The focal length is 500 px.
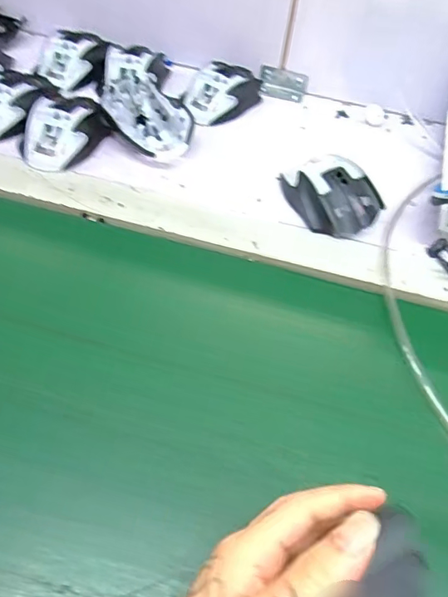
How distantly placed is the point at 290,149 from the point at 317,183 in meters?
0.10

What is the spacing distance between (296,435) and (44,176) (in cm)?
34.1

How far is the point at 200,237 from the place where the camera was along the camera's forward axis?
0.47 metres

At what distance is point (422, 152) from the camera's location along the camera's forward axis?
56.7cm

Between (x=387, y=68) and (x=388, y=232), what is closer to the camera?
(x=388, y=232)

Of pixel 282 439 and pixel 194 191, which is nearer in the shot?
pixel 282 439

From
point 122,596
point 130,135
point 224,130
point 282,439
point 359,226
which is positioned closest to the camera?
point 122,596

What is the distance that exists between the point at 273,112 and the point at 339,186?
183 mm

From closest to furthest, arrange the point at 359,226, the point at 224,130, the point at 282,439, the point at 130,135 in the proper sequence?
the point at 282,439 → the point at 359,226 → the point at 130,135 → the point at 224,130

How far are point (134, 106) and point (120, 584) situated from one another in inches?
18.04

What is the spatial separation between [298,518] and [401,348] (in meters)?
0.20

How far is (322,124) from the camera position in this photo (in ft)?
1.96

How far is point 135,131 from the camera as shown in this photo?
20.73 inches

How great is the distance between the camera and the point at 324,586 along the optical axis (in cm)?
19.4

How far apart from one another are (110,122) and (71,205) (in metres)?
0.11

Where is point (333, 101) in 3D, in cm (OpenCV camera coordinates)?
(13.8, -24.7, 62.8)

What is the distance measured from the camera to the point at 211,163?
53.5 centimetres

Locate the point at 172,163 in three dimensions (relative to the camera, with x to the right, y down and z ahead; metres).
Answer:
(-0.054, -0.142, 0.525)

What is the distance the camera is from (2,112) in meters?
0.52

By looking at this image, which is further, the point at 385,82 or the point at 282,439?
the point at 385,82

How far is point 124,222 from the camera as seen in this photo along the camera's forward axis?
1.542 feet

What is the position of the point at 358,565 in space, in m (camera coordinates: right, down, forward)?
(0.053, 0.105, 0.198)

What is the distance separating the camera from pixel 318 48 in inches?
23.17
